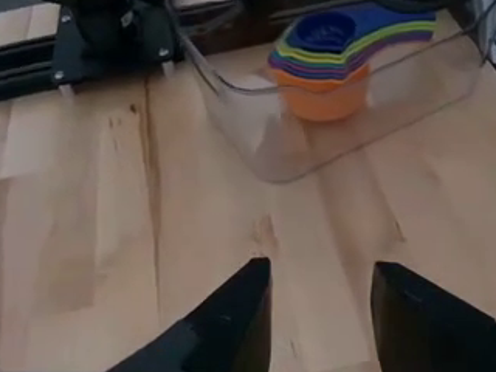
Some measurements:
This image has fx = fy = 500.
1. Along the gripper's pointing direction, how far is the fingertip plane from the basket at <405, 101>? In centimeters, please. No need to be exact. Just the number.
36
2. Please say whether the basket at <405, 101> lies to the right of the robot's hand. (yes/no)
yes
